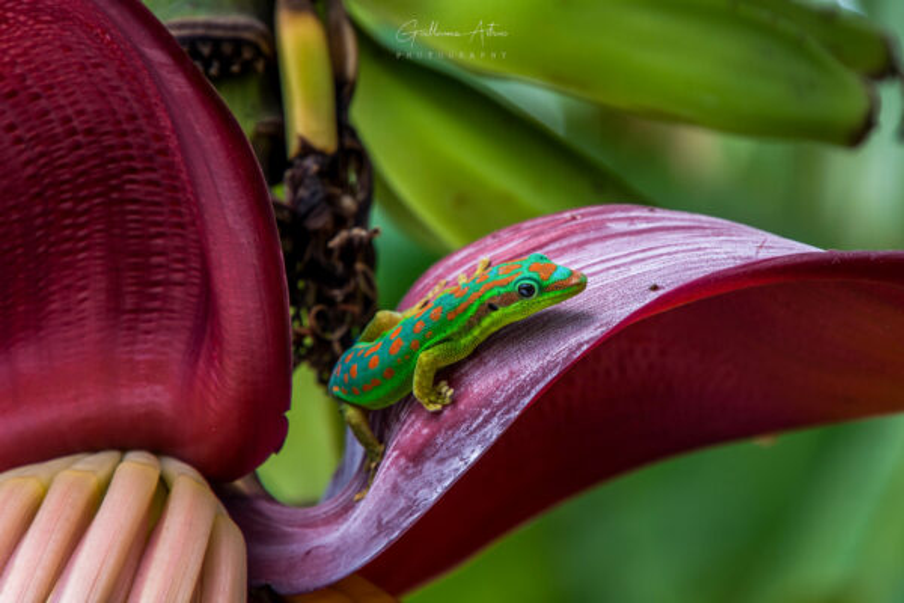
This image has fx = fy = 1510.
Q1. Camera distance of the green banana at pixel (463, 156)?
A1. 0.438 m

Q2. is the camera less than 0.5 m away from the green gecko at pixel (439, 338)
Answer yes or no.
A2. yes

